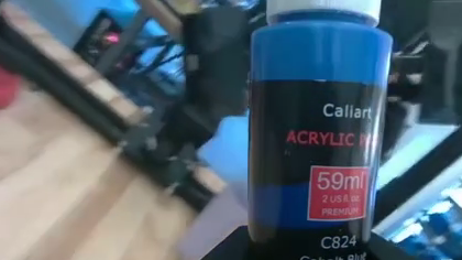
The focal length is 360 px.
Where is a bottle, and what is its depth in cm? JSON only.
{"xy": [321, 49], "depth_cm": 7.4}
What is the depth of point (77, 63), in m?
0.703
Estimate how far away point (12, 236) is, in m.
0.355
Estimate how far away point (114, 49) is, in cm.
177.2
